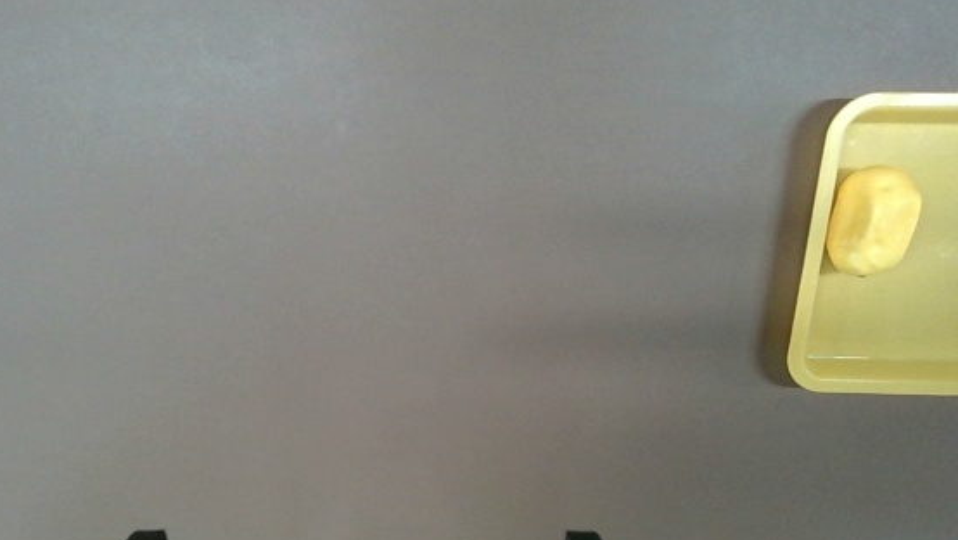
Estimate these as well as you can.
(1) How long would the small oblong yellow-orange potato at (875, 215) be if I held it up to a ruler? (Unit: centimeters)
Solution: 9.1 cm end to end.
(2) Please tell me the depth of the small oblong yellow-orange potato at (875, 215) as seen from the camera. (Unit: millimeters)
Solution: Maybe 553 mm.
